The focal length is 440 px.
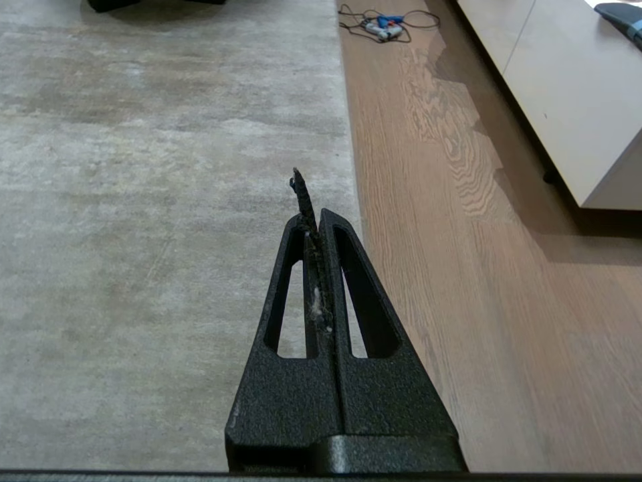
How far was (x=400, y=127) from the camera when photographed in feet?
4.35

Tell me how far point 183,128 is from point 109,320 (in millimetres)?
623

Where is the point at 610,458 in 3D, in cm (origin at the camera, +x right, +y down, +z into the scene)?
(47.2, 35.7, 75.2)

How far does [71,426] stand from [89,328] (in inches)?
7.19

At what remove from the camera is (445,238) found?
104.2cm

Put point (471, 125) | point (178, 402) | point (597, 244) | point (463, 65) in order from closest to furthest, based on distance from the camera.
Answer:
point (178, 402) < point (597, 244) < point (471, 125) < point (463, 65)

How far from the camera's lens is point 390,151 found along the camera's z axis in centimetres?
124.1

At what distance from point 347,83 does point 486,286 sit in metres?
0.84

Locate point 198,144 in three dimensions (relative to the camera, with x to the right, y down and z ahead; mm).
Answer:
(-334, -260, 1167)

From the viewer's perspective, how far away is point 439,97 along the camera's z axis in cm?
145.7

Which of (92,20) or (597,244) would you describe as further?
(92,20)

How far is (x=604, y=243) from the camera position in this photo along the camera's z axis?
3.568 ft

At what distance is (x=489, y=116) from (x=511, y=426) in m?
0.97

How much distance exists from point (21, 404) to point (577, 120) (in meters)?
1.24

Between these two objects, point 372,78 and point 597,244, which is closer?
point 597,244

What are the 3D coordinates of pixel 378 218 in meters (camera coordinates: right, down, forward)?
(0.136, -0.053, 1.063)

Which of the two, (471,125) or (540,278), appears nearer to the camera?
(540,278)

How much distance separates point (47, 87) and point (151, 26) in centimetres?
50.5

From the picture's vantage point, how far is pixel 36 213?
37.38 inches

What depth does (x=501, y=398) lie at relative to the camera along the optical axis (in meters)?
0.80

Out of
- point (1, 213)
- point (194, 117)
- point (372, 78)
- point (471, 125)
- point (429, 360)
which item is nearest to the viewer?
point (429, 360)

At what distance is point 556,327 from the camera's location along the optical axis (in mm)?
911

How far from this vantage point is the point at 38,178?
1022 millimetres
